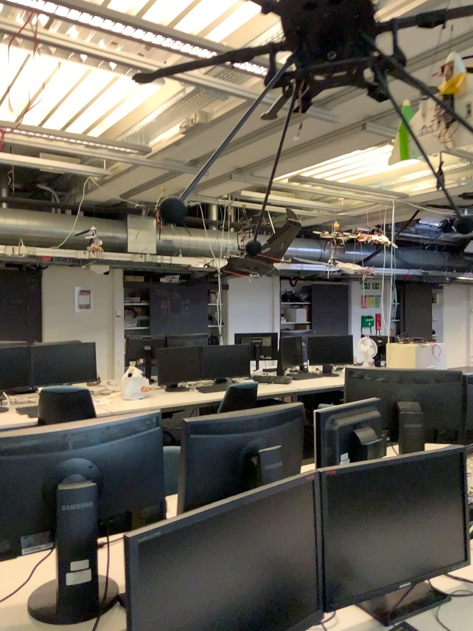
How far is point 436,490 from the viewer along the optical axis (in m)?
1.57

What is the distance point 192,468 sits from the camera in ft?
5.56

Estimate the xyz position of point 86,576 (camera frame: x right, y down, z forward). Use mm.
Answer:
(-401, 698, 1392)

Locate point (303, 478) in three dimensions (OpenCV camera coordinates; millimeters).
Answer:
(167, 418, 1335)

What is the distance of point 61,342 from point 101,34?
2936mm

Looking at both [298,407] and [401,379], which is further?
[401,379]

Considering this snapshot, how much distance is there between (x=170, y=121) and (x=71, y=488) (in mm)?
3429

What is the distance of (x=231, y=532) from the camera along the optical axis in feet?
3.80

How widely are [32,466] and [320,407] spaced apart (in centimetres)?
108

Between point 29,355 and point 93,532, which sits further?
point 29,355

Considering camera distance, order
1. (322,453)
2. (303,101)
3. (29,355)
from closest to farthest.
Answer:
(303,101)
(322,453)
(29,355)

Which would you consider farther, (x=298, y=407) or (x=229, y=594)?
(x=298, y=407)

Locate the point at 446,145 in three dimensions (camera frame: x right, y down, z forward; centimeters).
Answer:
(60, -48, 151)

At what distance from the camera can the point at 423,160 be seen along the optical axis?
1643 mm

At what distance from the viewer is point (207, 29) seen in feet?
9.47

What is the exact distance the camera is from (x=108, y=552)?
5.41 feet

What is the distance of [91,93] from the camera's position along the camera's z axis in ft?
12.9

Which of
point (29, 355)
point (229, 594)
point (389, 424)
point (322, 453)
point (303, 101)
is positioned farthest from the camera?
point (29, 355)

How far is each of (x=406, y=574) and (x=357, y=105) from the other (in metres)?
2.72

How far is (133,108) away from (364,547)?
11.9 feet

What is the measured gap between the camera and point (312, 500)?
4.42 feet

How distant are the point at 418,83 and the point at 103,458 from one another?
1.27m

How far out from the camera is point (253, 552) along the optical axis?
3.93ft
